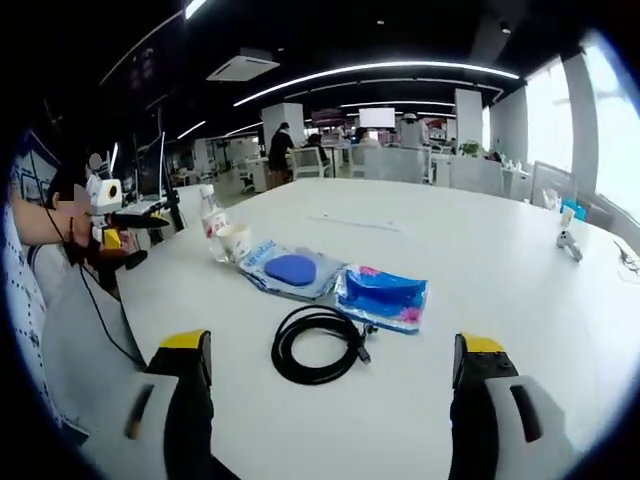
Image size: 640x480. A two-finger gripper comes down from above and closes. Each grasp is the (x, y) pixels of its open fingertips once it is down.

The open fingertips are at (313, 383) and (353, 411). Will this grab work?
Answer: No

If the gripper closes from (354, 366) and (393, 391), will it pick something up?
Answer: No

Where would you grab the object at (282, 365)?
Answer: [[337, 345], [386, 333]]

